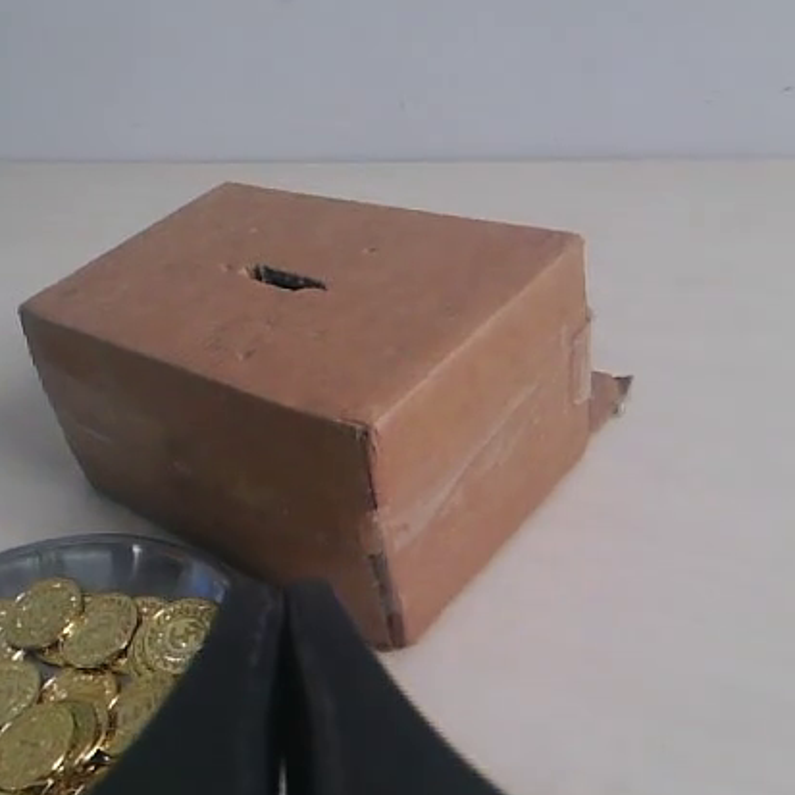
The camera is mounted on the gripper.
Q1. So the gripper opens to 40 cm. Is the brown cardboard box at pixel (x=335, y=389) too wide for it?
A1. no

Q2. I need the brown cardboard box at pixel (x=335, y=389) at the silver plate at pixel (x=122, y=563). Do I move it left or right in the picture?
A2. left

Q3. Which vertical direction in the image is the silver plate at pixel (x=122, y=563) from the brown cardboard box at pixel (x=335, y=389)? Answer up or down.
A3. down

